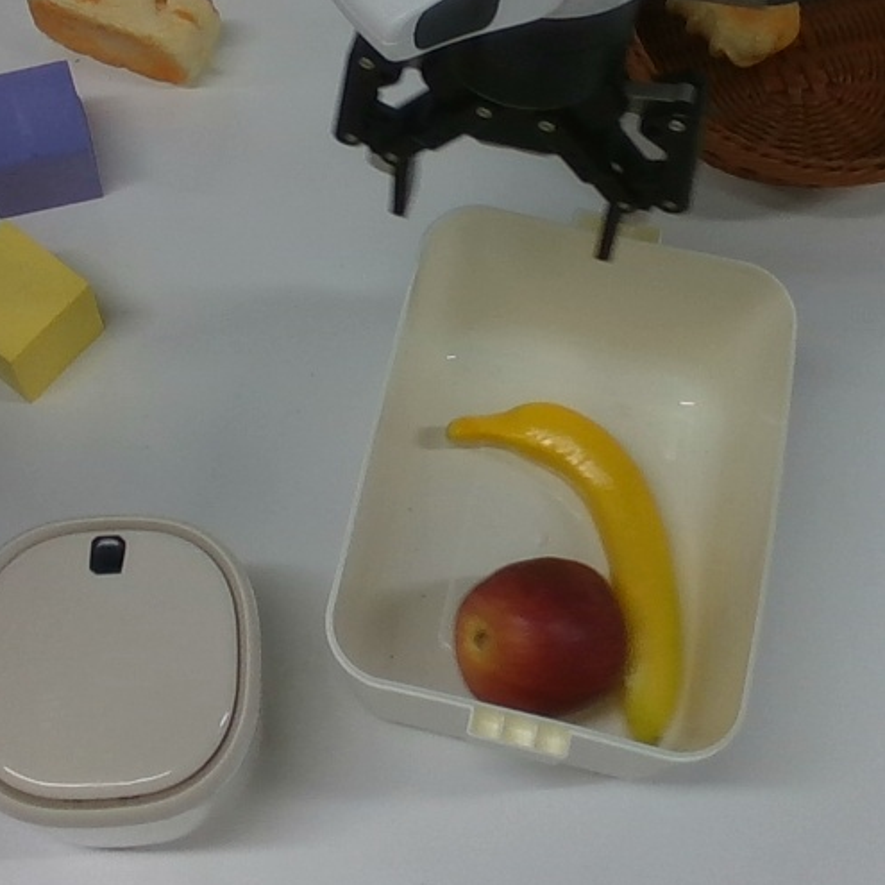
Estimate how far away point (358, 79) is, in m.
0.639
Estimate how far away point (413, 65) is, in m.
0.636
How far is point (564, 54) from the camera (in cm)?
56.9
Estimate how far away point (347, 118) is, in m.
0.661
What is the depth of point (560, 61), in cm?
57.1
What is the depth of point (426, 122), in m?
0.647
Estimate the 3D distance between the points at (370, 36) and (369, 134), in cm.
15.3
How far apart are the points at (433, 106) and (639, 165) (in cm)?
8.9
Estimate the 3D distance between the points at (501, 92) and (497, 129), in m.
0.058
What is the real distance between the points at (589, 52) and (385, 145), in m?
0.124
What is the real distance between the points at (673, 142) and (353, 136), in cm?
13.4
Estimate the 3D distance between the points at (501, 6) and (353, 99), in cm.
13.3
